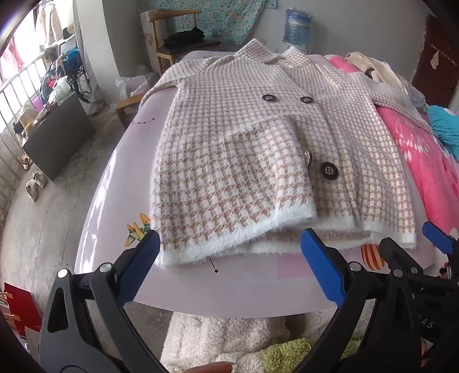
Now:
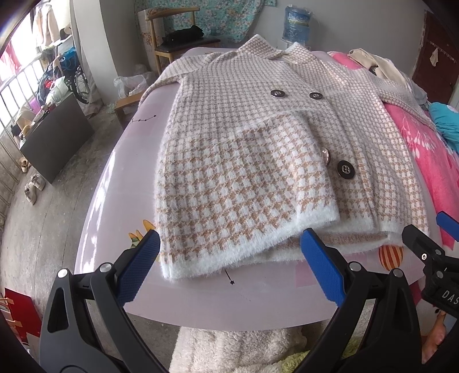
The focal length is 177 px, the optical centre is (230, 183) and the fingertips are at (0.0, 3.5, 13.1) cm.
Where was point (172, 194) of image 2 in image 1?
[165, 190]
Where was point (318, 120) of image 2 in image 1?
[306, 123]
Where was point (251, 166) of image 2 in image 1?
[237, 166]
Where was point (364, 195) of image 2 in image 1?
[347, 195]
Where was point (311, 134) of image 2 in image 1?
[295, 138]
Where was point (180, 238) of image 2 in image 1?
[171, 229]
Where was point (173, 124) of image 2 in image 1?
[169, 128]
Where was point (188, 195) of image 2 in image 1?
[179, 191]
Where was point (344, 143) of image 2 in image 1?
[330, 146]
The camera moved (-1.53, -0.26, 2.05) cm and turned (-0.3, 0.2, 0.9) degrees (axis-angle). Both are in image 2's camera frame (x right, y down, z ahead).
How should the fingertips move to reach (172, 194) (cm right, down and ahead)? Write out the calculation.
Same point in image 1: (165, 190)
Lens distortion: small
With the camera's turn undone = (165, 190) rotated by (0.3, -0.2, -0.9) degrees = (164, 190)
Parallax in x = 164 - 172 = -8 px, too small to triangulate
Estimated depth ≈ 17.3 cm
Right of the camera ≈ -5.9 cm
Down from the camera ≈ 1.1 cm
Offset = (right, down, depth) - fingertips = (-5.9, 1.1, 17.3) - (0.0, 3.5, 13.1) = (-5.9, -2.4, 4.2) cm
Between the fingers? no
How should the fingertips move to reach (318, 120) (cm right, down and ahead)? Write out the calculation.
Same point in image 1: (306, 123)
Lens distortion: too large to triangulate
Estimated depth ≈ 24.0 cm
Right of the camera ≈ 13.8 cm
Down from the camera ≈ -9.9 cm
Offset = (right, down, depth) - fingertips = (13.8, -9.9, 24.0) - (0.0, 3.5, 13.1) = (13.8, -13.4, 10.9) cm
Between the fingers? no
